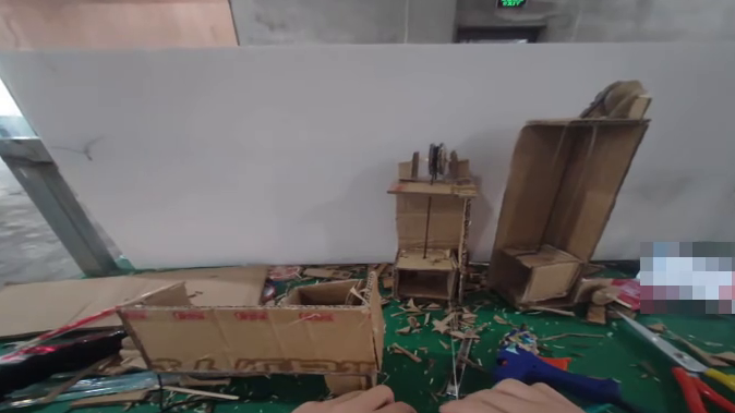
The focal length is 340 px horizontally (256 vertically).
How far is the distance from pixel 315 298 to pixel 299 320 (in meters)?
0.082

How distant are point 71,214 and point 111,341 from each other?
316 mm

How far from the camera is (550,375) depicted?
0.925ft

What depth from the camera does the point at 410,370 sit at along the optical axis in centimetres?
32.6

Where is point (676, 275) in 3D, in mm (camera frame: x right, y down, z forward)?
(462, 131, 486)

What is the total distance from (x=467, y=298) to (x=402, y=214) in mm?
192

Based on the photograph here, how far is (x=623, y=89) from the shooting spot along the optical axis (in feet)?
1.226

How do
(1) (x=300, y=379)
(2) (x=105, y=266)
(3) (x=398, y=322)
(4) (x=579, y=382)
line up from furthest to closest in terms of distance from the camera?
1. (2) (x=105, y=266)
2. (3) (x=398, y=322)
3. (1) (x=300, y=379)
4. (4) (x=579, y=382)

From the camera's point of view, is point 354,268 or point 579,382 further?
point 354,268

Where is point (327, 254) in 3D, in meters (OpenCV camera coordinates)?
(-0.072, 0.113, 0.613)

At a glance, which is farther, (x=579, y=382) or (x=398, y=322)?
(x=398, y=322)

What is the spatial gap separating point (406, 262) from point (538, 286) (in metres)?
0.179

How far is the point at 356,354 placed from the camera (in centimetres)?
26.0

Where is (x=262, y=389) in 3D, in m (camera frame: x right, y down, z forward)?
(-0.109, 0.242, 0.302)

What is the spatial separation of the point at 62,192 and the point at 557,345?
74.0cm

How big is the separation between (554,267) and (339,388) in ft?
1.069

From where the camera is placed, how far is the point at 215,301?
18.52 inches

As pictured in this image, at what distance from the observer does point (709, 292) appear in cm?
46.0

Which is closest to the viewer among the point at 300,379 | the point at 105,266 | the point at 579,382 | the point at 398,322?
the point at 579,382

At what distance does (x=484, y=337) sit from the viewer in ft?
1.259

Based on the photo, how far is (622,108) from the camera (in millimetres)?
372

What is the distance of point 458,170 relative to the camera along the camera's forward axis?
0.456 metres

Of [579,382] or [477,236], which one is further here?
[477,236]
